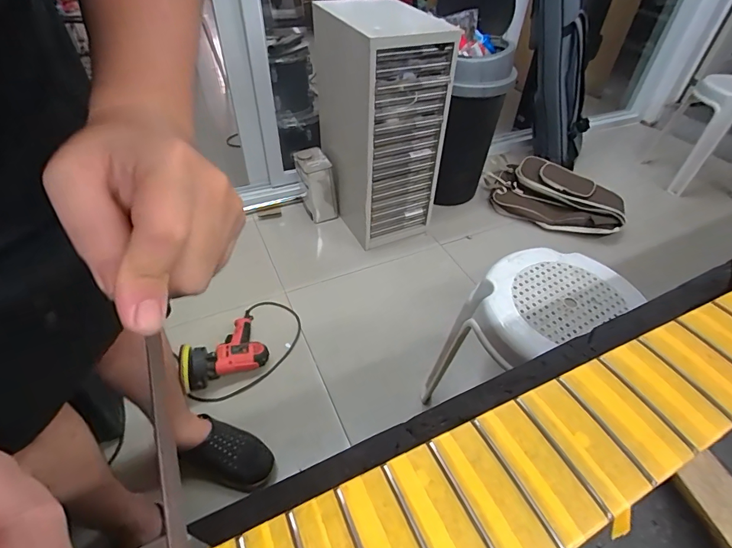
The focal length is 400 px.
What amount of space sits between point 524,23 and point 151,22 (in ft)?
5.676

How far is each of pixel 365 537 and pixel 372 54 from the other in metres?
1.088

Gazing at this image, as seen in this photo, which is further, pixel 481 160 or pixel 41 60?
pixel 481 160

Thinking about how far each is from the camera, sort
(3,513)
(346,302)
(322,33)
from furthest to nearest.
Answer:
(346,302)
(322,33)
(3,513)

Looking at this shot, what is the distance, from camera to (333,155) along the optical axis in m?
1.451

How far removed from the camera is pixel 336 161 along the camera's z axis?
1.435 metres

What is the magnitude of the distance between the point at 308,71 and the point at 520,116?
121.6 cm

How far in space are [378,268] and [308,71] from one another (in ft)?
2.807

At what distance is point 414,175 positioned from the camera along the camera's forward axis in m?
1.338

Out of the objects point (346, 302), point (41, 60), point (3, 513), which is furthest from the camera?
point (346, 302)

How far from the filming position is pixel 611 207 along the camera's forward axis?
152.2 centimetres

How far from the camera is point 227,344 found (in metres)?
1.086

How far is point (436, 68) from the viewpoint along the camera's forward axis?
43.96 inches

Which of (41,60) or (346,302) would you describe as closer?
(41,60)

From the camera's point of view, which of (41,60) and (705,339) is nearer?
(705,339)

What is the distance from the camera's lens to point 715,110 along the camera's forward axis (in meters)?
1.604

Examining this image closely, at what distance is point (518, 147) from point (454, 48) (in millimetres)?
1213

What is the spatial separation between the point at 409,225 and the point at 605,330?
125.2 centimetres

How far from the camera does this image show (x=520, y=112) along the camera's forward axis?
215.3 centimetres

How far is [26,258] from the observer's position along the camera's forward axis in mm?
423

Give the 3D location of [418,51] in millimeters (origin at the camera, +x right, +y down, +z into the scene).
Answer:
(145, -605, 1061)

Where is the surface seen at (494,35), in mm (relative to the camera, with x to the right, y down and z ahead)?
(459, -856, 1385)

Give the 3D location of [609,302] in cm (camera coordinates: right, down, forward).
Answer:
(44.9, 5.2, 70.8)
